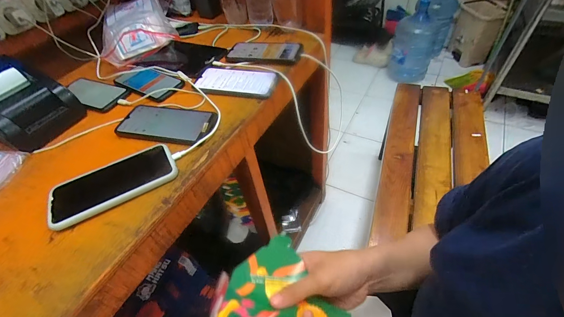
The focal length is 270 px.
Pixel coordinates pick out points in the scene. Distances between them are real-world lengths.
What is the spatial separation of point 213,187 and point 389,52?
2050 millimetres

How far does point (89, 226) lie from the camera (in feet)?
1.17

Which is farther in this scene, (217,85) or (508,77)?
(508,77)

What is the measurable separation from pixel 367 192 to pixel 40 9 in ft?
5.22

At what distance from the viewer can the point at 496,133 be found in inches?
64.16

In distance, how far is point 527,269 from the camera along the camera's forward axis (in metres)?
0.20

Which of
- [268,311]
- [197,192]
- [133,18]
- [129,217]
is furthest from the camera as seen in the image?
[133,18]

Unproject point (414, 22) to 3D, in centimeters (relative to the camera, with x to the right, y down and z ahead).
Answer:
(77.6, -79.9, 155.9)

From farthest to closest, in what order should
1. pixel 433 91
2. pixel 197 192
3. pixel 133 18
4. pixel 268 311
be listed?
pixel 433 91 → pixel 133 18 → pixel 197 192 → pixel 268 311

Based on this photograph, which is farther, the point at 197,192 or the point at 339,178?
the point at 339,178

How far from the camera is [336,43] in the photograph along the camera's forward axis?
6.988ft

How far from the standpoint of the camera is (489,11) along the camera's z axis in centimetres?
184.8

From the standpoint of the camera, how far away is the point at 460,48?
209.8 centimetres

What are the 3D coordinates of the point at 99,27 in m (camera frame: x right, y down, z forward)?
(-0.476, -0.343, 0.695)

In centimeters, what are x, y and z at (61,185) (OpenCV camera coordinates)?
(-32.7, 4.1, 39.5)

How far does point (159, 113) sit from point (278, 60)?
0.28 m

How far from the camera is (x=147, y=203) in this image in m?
0.37

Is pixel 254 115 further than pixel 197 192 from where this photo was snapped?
Yes

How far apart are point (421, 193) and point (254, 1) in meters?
0.69

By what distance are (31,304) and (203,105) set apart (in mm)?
365

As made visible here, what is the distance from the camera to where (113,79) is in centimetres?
60.3

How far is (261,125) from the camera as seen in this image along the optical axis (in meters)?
0.52

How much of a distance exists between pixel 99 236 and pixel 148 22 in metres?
0.56
